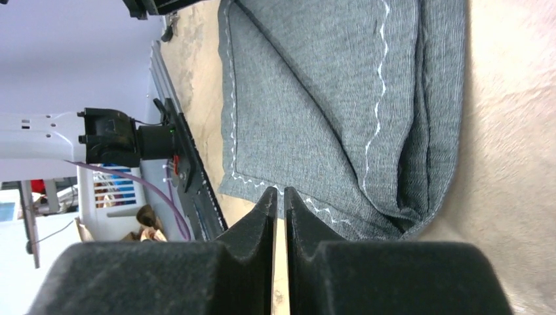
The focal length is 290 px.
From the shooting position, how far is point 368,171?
0.164m

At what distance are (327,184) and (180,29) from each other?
0.445m

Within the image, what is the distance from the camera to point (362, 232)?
0.568ft

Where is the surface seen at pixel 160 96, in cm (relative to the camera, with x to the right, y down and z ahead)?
(-27.8, -14.9, 64.3)

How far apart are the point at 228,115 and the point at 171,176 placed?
0.326 meters

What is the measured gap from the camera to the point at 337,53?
0.631 ft

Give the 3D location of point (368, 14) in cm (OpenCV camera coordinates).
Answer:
(5.2, -9.1, 17.4)

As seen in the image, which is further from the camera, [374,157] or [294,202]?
[374,157]

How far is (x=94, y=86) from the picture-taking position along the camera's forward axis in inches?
26.67

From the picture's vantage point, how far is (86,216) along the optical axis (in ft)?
2.342

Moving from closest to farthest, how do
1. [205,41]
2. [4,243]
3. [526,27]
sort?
[526,27] → [205,41] → [4,243]

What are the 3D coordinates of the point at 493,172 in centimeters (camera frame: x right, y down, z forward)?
(9.4, 0.4, 12.6)

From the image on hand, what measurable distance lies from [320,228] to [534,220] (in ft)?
0.312

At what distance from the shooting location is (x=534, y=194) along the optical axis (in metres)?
0.115

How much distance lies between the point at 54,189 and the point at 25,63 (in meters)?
0.721

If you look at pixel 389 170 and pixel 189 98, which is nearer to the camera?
pixel 389 170

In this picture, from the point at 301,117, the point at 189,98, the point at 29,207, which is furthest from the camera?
the point at 29,207

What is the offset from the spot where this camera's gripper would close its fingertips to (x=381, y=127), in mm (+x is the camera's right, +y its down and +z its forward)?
(57, -35, 10)

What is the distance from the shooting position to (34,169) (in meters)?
0.736

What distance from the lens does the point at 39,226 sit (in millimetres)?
1227

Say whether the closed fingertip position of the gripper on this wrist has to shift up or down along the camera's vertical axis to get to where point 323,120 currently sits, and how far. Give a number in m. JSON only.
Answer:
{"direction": "up", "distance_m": 0.045}

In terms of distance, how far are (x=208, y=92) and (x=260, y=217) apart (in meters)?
0.345

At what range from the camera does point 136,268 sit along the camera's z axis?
3.2 centimetres

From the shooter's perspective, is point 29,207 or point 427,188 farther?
point 29,207

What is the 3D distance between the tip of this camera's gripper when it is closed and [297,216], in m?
0.050

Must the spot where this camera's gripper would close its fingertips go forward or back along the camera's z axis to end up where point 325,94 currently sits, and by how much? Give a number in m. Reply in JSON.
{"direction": "forward", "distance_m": 0.054}

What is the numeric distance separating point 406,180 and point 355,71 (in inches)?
2.92
